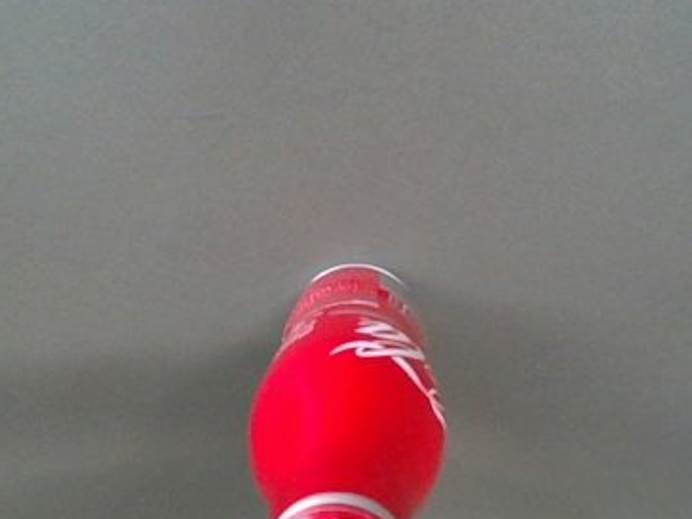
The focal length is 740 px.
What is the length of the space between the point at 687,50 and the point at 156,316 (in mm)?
223

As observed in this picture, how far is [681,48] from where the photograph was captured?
0.884 ft

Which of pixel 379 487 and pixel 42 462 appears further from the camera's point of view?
pixel 42 462

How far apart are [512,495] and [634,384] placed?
0.223ft

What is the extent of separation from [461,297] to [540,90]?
83mm

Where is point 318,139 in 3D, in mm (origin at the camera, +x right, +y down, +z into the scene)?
(-10, -44, 276)

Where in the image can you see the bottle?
[345, 426]

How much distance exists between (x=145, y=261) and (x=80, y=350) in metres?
0.046

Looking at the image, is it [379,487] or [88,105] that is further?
[88,105]

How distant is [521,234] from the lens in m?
0.281

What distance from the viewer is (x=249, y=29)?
271mm

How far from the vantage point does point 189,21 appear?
271mm

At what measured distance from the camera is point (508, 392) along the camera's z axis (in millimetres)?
292

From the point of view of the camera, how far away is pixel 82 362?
0.959 feet

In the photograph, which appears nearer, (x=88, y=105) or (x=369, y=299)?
(x=369, y=299)

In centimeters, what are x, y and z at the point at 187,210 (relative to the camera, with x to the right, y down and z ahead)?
(-6.0, -1.8, 28.1)

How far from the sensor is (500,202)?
0.918ft

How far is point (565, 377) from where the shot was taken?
29.1 centimetres
